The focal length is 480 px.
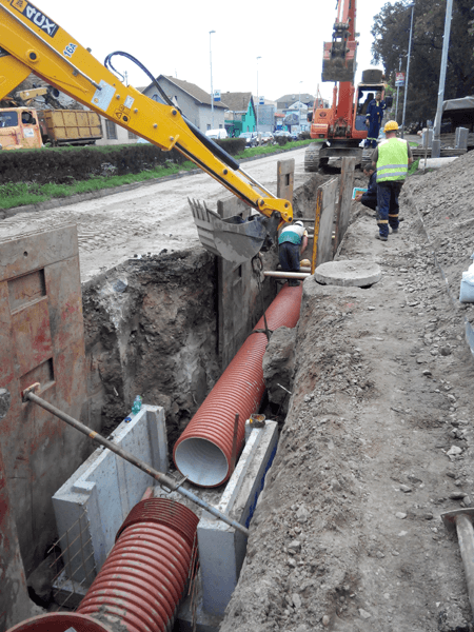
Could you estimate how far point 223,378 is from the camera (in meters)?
7.02

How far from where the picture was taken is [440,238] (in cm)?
779

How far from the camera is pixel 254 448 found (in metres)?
4.92

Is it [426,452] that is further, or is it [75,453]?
[75,453]

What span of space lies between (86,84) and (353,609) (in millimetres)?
5454

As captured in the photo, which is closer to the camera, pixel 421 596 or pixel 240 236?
pixel 421 596

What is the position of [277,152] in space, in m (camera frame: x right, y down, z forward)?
(2.72, -10.97, 31.94)

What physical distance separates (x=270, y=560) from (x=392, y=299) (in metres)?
4.06

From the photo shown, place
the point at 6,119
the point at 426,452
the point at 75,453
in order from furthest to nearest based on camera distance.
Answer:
the point at 6,119
the point at 75,453
the point at 426,452

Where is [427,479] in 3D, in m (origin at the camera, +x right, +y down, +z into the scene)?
(1.16, 1.00, 2.92)

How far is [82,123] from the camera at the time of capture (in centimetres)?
2417

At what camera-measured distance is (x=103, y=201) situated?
43.1ft

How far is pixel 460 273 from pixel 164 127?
4.10 meters

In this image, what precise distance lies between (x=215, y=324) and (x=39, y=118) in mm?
18991

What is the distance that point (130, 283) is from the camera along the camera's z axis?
22.1ft

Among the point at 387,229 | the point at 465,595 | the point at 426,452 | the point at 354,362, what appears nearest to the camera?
the point at 465,595

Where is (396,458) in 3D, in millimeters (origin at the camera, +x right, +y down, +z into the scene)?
(1045, 935, 3123)

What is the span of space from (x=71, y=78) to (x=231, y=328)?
4.88 meters

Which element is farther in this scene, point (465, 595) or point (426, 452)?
point (426, 452)

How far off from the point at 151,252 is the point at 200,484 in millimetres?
3664

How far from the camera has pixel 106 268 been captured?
673 cm

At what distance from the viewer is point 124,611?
11.4 feet

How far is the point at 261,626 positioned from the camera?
219 cm
